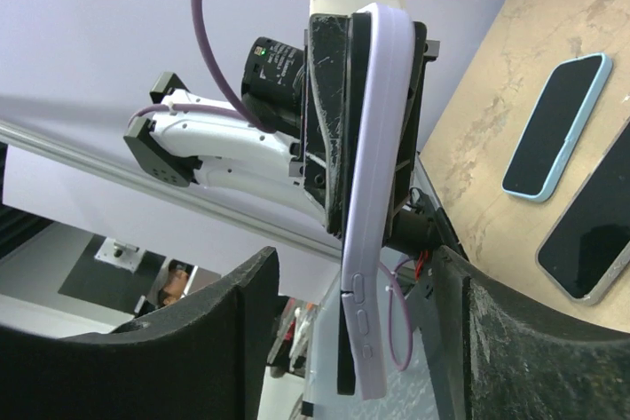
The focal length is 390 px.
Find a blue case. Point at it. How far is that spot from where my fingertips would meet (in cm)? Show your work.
Where the fingertips would meet: pixel (356, 252), depth ≈ 15.0 cm
Blue case: pixel (558, 128), depth ≈ 37.5 cm
Ahead = object depth - fingertip depth = 37.5 - 15.0 = 22.5 cm
Right of the fingertips ≈ 19.6 cm
Down from the fingertips ≈ -9.8 cm
Total distance = √(ahead² + right² + down²) = √(22.5² + 19.6² + (-9.8)²) = 31.4 cm
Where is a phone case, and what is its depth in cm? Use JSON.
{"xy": [374, 170], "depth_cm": 11.6}
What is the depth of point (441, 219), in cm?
56.5
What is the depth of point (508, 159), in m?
0.464
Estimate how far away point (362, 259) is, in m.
0.127
